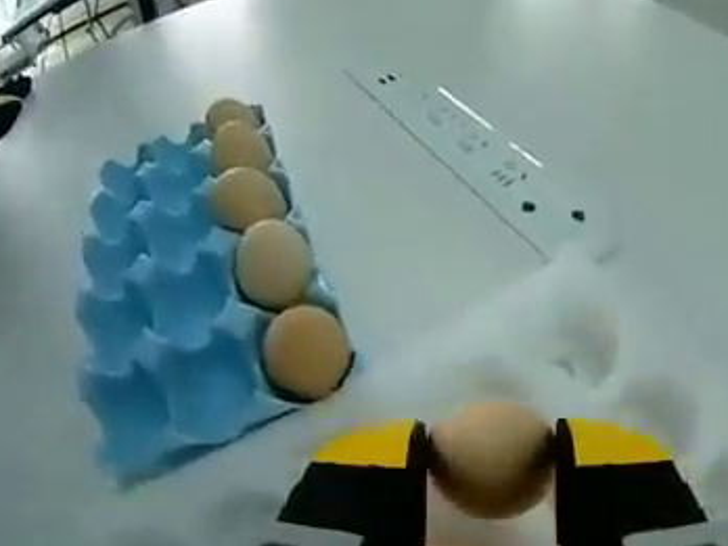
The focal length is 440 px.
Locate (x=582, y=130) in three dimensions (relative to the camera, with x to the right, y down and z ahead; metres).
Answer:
(0.176, -0.116, 0.314)

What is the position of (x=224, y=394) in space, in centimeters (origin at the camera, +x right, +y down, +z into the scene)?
(-6.5, 5.4, 18.8)

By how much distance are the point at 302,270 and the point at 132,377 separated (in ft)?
0.340

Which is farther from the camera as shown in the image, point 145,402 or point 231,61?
point 231,61

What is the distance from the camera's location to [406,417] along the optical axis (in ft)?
0.547

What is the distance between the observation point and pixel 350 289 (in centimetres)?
24.5

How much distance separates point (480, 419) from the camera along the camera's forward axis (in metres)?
0.103

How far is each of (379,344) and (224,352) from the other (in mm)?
77

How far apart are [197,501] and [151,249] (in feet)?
0.468

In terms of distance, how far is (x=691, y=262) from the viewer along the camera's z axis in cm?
22.3

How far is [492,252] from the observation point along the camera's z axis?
24.9 centimetres

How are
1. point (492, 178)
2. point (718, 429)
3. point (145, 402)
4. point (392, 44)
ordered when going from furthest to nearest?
point (392, 44) > point (492, 178) > point (145, 402) > point (718, 429)

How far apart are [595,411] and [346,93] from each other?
331mm

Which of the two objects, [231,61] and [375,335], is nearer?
[375,335]

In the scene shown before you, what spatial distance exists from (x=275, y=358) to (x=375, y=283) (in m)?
0.085

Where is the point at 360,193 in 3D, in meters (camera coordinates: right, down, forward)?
(-0.003, -0.052, 0.291)

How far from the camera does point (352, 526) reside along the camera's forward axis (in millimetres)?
73

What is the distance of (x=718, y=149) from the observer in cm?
28.7

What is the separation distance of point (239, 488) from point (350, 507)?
0.099 m

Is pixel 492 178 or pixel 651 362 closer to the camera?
pixel 651 362

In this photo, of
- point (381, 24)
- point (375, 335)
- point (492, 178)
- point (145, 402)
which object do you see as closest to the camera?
point (145, 402)

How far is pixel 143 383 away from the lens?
0.192 metres

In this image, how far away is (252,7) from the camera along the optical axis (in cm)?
57.6
